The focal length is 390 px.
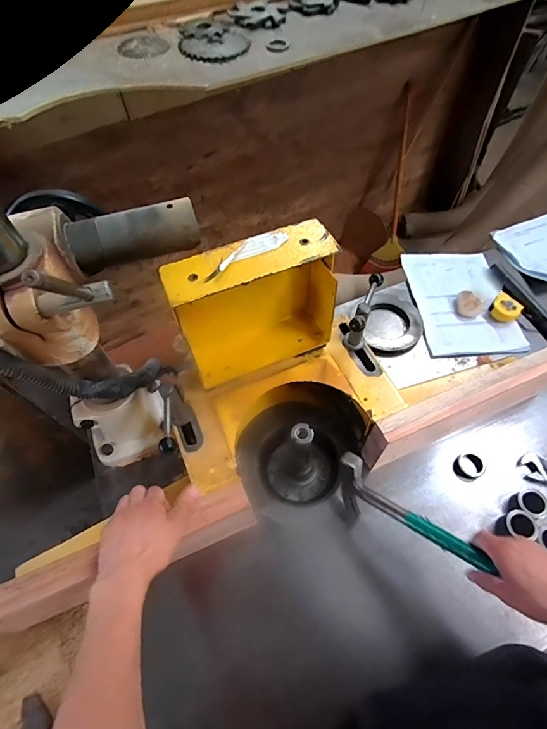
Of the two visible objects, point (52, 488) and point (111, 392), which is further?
point (52, 488)

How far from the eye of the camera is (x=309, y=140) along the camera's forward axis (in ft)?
5.397

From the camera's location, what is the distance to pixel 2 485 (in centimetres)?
149.8

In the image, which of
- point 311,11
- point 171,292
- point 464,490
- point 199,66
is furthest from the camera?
point 311,11

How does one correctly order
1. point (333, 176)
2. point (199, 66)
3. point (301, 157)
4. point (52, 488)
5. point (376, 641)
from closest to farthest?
point (376, 641), point (199, 66), point (52, 488), point (301, 157), point (333, 176)

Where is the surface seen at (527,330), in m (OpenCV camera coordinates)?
(0.559, -0.076, 0.851)

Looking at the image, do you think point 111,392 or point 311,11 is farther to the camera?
point 311,11

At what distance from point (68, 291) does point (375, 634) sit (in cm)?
59.7

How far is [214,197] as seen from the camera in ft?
5.620

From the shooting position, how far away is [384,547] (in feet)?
2.053

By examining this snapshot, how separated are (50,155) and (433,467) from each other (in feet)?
4.638

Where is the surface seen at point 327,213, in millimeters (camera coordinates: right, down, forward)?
(296, -826, 2116)

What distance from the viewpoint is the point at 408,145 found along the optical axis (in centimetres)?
206.1

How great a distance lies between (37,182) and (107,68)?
63.5 cm

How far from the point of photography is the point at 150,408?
691mm

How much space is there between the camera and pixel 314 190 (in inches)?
75.98

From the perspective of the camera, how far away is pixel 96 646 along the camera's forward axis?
12.87 inches

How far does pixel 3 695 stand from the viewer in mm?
531

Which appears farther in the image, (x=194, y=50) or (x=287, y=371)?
(x=194, y=50)

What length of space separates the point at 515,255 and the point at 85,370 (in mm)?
1046

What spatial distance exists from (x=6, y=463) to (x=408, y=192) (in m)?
2.542

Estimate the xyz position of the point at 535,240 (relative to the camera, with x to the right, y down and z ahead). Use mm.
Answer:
(691, -328, 1018)

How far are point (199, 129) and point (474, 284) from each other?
1115 millimetres
